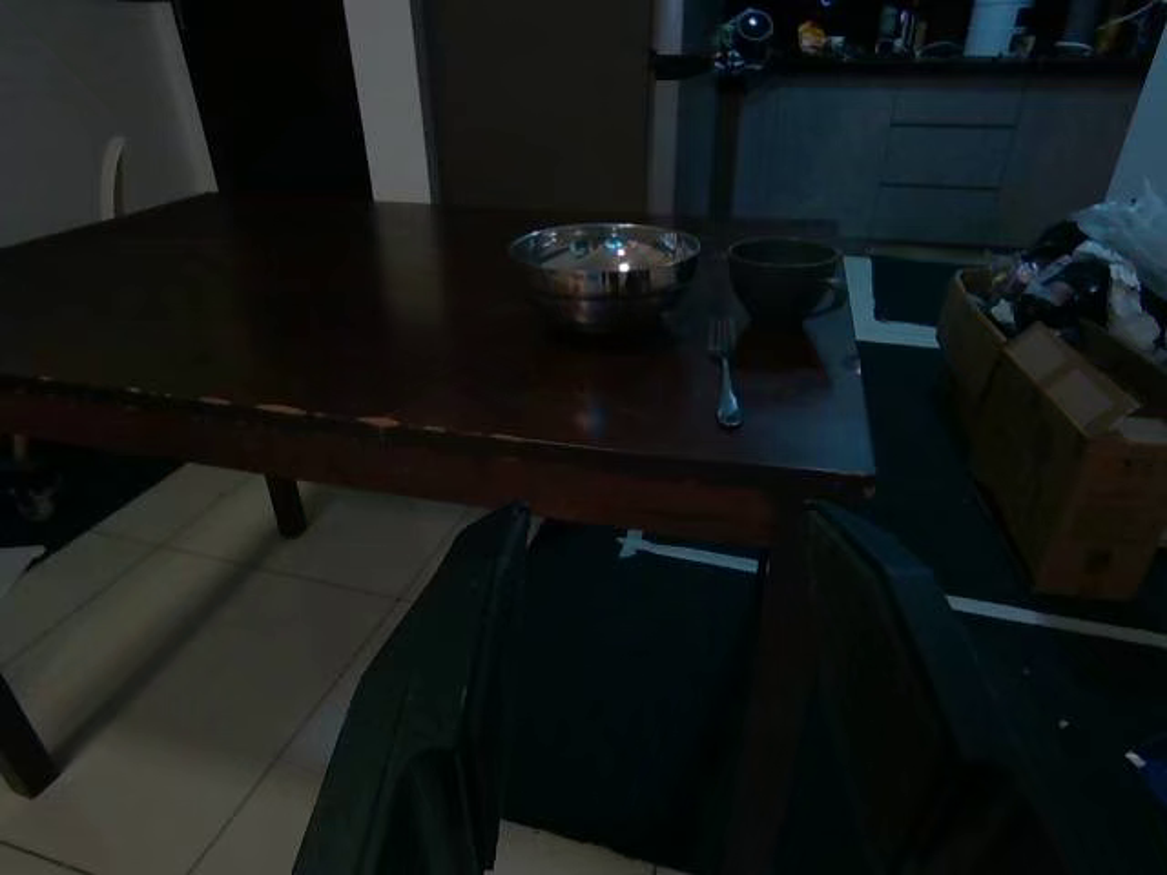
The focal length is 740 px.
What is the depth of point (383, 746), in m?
0.065
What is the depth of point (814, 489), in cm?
44.5
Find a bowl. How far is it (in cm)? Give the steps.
Position in the image: (602, 277)
Edges: (527, 277), (691, 277)
Span in pixels = 691 − 527 = 164 px
Real span ≈ 13.1 cm
Depth = focal length × real span ÷ span in pixels = 740 × 13.1 ÷ 164 = 59.1 cm
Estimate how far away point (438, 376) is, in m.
0.561
